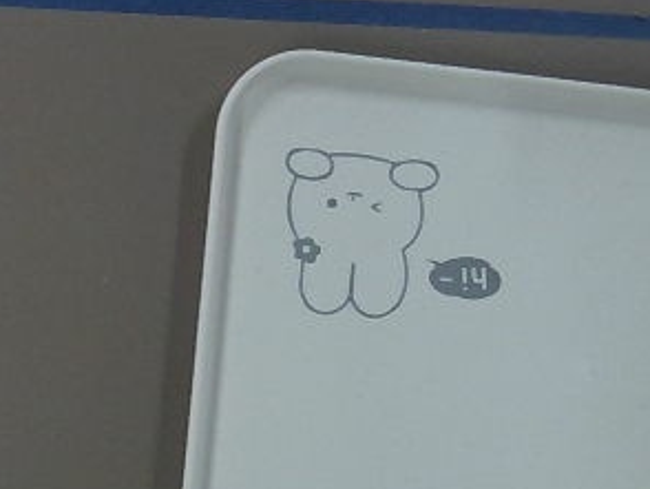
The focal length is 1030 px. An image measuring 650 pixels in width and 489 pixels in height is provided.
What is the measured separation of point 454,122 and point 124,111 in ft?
0.416

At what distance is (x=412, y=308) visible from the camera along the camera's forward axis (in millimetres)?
403

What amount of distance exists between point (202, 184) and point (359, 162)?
61 millimetres

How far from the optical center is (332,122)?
396mm

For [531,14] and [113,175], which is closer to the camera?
[113,175]

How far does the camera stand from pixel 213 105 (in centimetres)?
38.9

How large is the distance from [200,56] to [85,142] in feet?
0.180

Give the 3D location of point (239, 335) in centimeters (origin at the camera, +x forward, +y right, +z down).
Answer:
(38.7, -3.2, 3.4)

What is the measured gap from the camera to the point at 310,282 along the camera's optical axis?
0.394 m

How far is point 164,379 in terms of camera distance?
1.253ft

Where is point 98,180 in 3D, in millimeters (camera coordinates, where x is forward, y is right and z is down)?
(378, -84, -24)

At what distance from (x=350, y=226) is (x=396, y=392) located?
66 millimetres

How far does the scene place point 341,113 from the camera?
39.7 cm

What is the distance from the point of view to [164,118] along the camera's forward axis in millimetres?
384

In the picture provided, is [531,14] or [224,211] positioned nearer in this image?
[224,211]

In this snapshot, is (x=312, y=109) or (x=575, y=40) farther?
(x=575, y=40)

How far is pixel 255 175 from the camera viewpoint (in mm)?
389

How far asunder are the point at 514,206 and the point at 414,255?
0.044m

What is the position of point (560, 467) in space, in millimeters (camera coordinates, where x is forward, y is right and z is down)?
(415, 90, 87)

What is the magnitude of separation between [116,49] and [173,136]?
39mm

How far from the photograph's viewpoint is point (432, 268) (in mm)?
405
